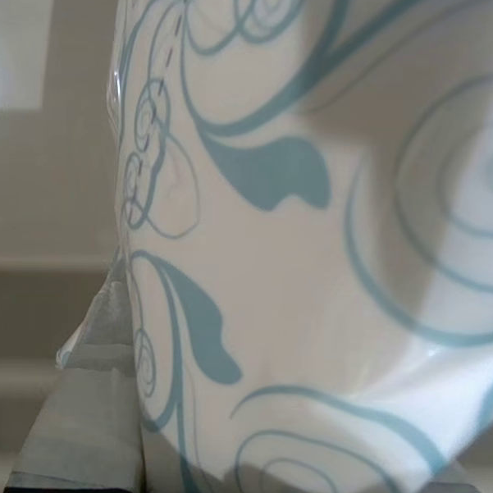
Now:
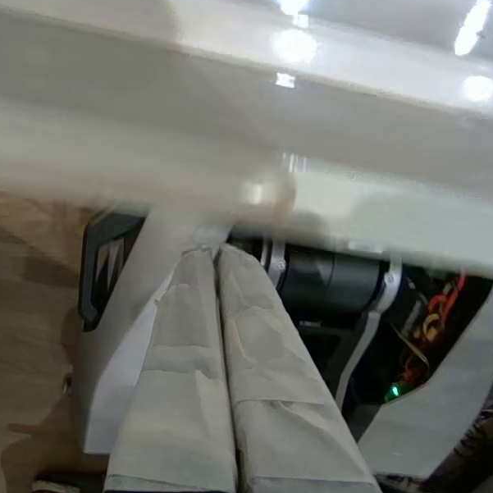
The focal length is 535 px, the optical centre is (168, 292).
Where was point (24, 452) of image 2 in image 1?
out of view
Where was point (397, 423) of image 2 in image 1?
out of view
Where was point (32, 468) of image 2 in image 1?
out of view
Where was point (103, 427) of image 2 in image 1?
out of view
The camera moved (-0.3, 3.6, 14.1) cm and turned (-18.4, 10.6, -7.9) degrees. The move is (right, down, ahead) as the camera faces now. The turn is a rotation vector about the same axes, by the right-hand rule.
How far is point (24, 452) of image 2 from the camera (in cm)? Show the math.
Match in image 1: out of view, so can't triangulate
Depth by eye ≈ 115.3 cm
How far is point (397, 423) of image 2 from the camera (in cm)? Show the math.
Match in image 1: out of view, so can't triangulate
Depth by eye ≈ 72.7 cm
